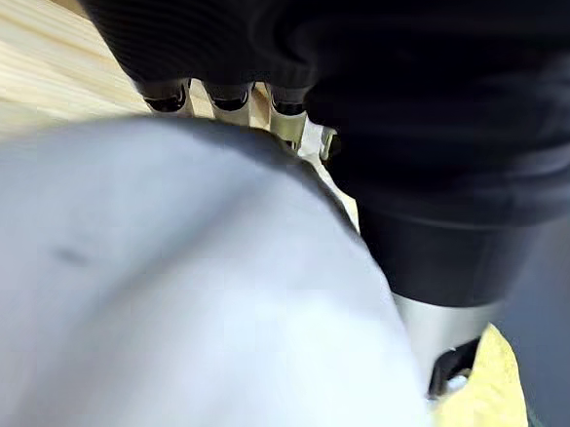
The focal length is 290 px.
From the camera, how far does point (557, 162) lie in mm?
53

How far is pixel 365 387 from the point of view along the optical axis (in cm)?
6.2

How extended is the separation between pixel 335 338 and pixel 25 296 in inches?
2.46

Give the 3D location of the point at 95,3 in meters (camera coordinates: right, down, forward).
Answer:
(-0.041, -0.046, 0.066)

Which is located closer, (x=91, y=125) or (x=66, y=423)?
(x=66, y=423)

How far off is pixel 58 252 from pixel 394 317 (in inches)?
3.16

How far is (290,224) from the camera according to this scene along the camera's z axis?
0.079 meters

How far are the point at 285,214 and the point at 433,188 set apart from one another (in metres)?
0.037

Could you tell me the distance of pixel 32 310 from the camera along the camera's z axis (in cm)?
5.7

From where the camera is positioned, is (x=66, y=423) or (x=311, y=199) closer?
(x=66, y=423)

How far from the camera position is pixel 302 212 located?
84 mm

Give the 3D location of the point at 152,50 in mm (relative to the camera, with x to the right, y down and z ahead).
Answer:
(-33, -41, 77)

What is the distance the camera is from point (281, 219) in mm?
79

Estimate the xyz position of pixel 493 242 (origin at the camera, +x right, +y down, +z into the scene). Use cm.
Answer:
(4.6, 0.6, 6.4)

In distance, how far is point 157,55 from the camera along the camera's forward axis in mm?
78

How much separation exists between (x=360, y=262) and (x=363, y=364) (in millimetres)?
26

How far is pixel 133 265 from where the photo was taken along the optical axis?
0.211 feet

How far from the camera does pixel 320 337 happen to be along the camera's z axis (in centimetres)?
6.3

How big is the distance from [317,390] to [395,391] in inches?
0.81

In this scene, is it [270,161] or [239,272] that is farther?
[270,161]

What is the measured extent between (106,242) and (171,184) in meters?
0.021
